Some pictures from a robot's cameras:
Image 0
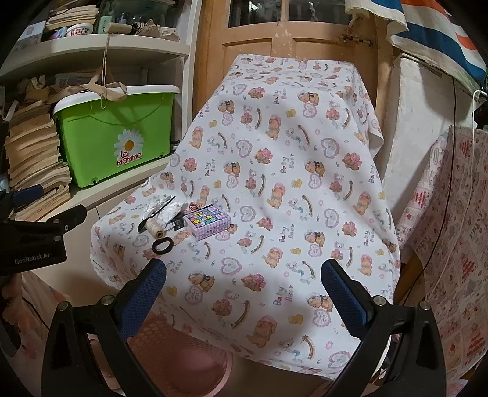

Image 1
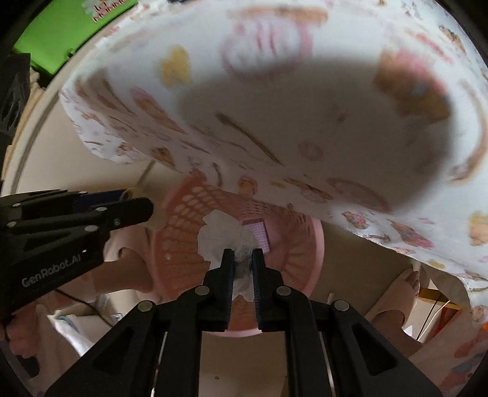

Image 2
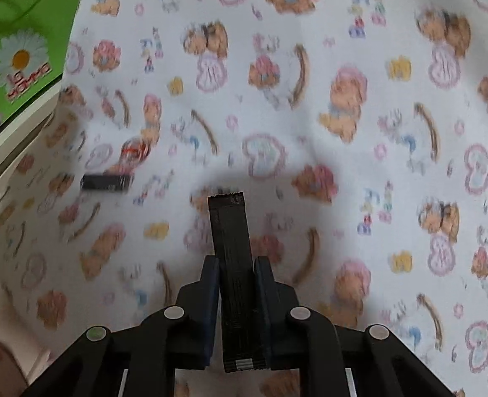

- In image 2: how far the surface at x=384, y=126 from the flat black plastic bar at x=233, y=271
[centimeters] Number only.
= 12.7
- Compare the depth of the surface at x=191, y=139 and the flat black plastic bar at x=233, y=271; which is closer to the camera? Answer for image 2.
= flat black plastic bar at x=233, y=271
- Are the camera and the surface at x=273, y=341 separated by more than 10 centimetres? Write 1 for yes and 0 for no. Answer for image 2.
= 0
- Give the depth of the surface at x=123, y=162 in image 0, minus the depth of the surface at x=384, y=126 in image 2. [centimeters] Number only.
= 35.3
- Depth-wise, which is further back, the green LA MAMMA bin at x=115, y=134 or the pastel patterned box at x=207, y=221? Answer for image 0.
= green LA MAMMA bin
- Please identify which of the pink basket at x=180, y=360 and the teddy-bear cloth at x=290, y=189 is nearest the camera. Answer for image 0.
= teddy-bear cloth
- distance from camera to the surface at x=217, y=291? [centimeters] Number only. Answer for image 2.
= 9.1
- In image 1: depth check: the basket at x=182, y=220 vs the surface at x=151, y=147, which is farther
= basket at x=182, y=220
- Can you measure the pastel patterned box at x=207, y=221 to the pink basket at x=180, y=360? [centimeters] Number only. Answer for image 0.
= 47.1
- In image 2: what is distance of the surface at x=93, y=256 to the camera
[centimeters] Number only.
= 16.2
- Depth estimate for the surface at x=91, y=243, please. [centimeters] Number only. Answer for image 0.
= 32.6
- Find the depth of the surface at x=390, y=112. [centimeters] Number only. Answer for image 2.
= 13.9
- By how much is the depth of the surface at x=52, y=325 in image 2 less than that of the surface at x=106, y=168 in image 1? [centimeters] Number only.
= 25.3
